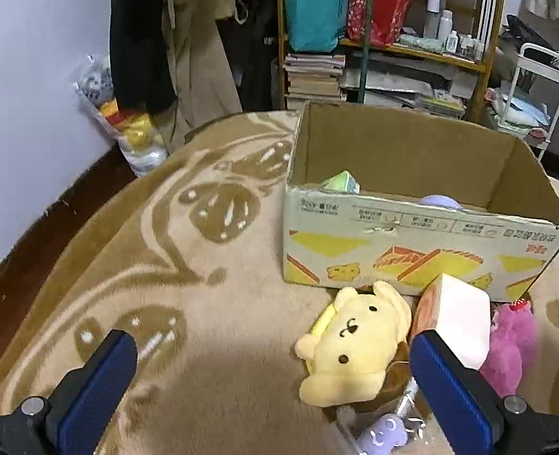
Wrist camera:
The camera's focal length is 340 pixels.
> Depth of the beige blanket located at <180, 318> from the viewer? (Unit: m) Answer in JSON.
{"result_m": 0.288}
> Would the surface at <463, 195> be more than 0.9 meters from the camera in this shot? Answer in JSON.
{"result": false}
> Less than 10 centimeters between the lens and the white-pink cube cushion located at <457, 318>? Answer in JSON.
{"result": false}
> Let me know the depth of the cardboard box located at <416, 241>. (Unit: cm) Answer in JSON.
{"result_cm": 23.6}
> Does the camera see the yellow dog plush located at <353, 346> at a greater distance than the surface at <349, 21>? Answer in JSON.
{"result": false}
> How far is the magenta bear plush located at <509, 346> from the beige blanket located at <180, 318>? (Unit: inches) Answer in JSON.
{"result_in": 11.2}
